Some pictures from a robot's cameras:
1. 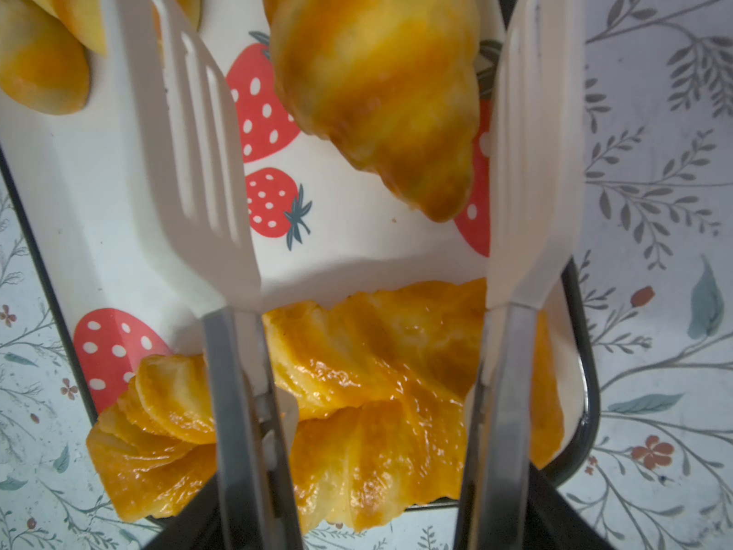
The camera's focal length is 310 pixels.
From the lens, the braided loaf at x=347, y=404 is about 5.2 in away.
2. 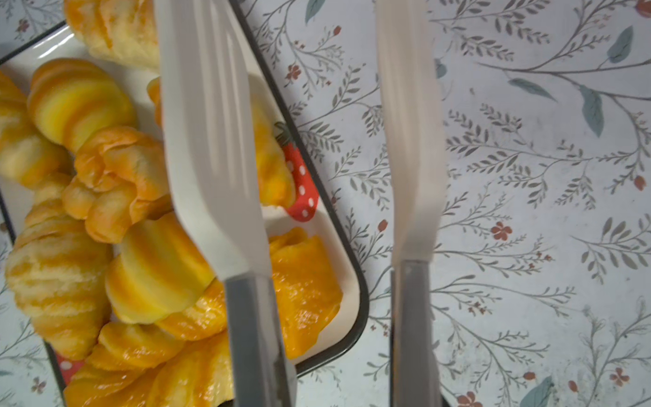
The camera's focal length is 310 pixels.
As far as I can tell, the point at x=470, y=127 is 9.9 in from the camera.
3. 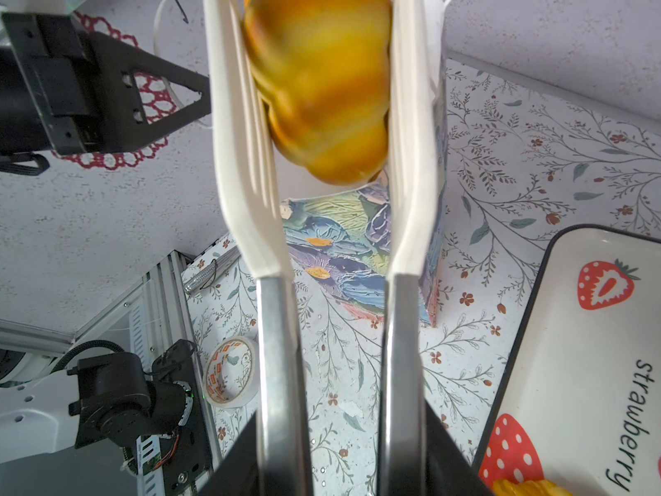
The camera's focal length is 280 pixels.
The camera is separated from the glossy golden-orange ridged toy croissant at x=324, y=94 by 3.3 in.
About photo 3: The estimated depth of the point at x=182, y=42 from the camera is 17.0 in.
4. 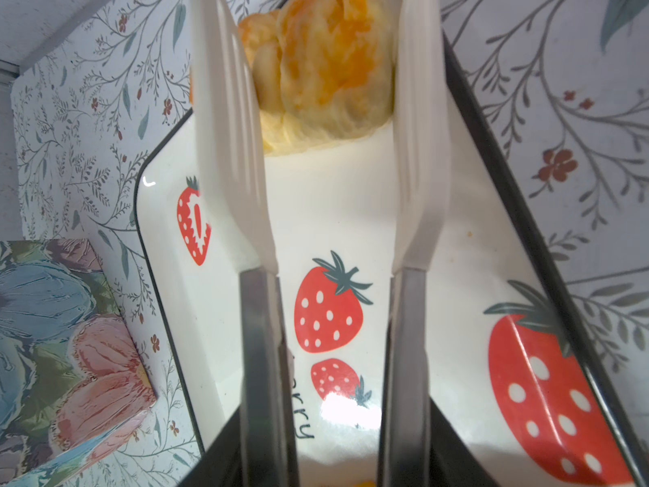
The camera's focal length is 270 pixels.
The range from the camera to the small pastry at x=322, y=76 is 4.2 in.
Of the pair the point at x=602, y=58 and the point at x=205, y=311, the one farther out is the point at x=205, y=311.
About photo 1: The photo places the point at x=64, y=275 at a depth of 7.3 in.
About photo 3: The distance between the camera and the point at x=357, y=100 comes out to 3.3 in.
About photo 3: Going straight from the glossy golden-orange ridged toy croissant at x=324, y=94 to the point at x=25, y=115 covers 7.7 in.
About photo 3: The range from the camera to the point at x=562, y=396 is 10.5 in.
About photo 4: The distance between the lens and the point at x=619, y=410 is 3.6 in.
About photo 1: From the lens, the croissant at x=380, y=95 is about 3.9 in away.
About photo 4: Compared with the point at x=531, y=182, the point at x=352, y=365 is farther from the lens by 2.0 in.
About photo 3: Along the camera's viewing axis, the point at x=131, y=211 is 21.4 in out.
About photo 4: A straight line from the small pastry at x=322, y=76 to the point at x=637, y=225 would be 5.2 in long.
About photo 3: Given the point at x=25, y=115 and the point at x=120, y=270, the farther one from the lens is the point at x=120, y=270.
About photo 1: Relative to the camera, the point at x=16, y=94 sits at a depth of 6.1 in.
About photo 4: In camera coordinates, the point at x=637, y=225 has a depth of 3.7 in.
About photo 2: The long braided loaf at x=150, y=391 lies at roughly 9.0 in from the camera.
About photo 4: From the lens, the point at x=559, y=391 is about 4.2 in away.
